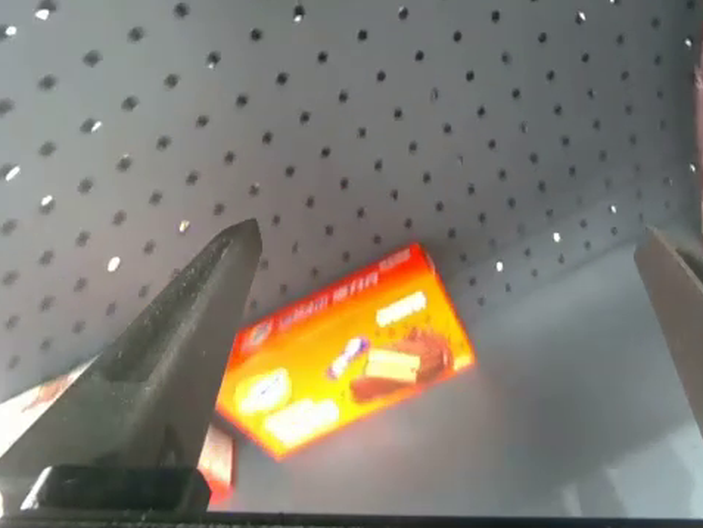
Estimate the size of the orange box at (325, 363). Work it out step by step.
True size ≈ 15.3 cm
Edges: (224, 414), (450, 301)
Size in pixels = √((450 - 224)² + (414 - 301)²) = 253 px
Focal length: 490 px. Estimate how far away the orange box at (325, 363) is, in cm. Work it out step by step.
Distance = focal length × true size / size in pixels = 490 × 15.3 / 253 = 29.6 cm
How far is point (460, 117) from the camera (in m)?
0.270
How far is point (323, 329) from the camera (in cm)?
28.4
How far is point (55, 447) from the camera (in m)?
0.065
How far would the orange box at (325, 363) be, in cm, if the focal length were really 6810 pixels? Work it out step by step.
Distance = focal length × true size / size in pixels = 6810 × 15.3 / 253 = 411.8 cm
